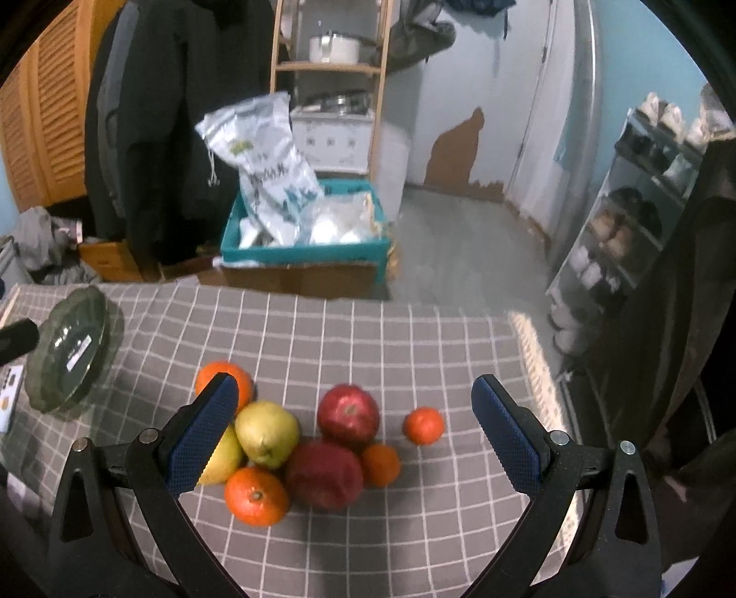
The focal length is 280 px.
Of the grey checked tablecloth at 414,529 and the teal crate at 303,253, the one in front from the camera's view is the grey checked tablecloth.
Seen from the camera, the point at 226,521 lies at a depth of 20 cm.
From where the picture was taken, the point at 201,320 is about 37 cm away.
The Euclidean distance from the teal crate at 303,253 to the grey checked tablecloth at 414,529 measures 49 cm.
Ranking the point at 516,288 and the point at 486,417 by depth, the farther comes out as the point at 516,288.
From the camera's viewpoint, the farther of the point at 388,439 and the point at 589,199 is the point at 589,199.
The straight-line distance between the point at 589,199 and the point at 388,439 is 139 cm.
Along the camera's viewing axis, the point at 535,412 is 29 cm out.
